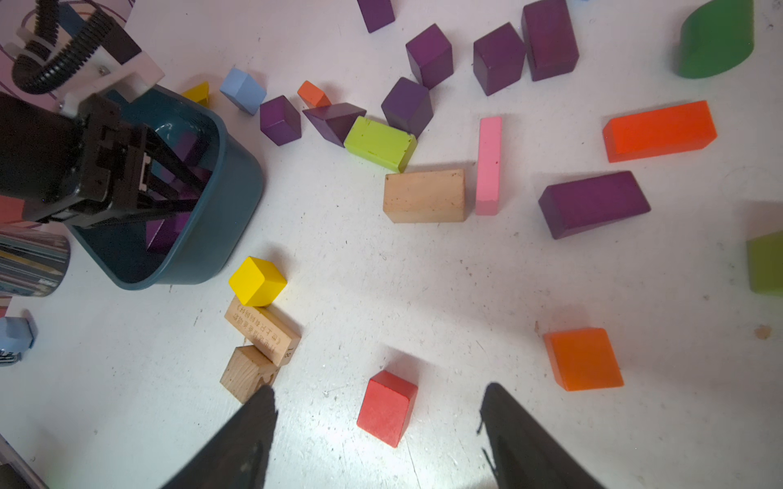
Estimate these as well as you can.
From the TCP, which is closer: the teal storage bin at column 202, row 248 or the yellow cube at column 257, row 282? Reply in plain English.
Answer:
For the teal storage bin versus the yellow cube at column 257, row 282, the item nearer the tool tip is the yellow cube.
How far sideways, vertically and forward or back is the light blue block at column 243, row 90 from the tool tip? Reply in plain English.
Answer:
Relative to the jaws and in their own frame, the light blue block at column 243, row 90 is 154mm left, 95mm up and 284mm forward.
What's the approach distance from the fingertips to the red block at column 390, row 396? Reply in plain English.
Answer:
The along-axis distance from the fingertips to the red block at column 390, row 396 works out to 59mm.
side-to-side offset of the red block at column 390, row 396 from fingertips
Reply in plain English.
Answer:
In the left-right direction, the red block at column 390, row 396 is displaced from the claw by 7mm right.
